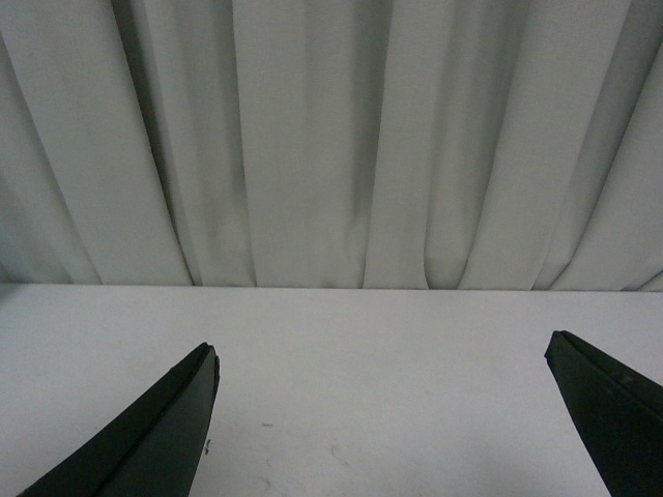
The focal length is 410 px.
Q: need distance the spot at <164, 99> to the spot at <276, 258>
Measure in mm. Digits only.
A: 223
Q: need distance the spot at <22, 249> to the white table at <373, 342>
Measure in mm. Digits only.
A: 476
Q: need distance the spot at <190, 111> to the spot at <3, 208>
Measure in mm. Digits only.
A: 290
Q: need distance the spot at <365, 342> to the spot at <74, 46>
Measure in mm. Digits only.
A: 419
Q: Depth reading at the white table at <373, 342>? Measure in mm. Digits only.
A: 479
